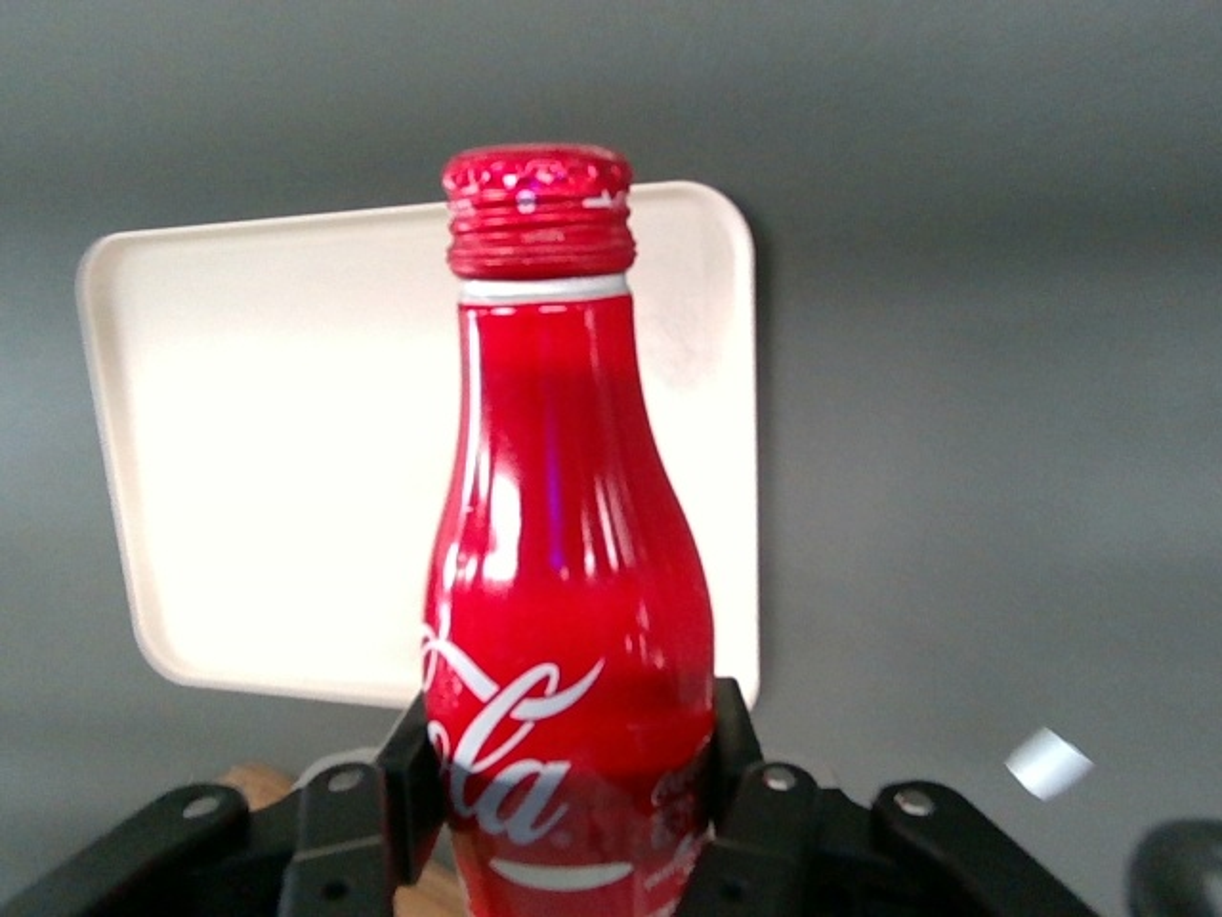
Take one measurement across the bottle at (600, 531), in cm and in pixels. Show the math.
True size ≈ 4.0 cm
Endpoints: (438, 531), (690, 531)
Apparent size = 690 - 438 = 252 px
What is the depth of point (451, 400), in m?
0.375
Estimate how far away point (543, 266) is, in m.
0.103
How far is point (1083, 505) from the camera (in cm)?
31.6
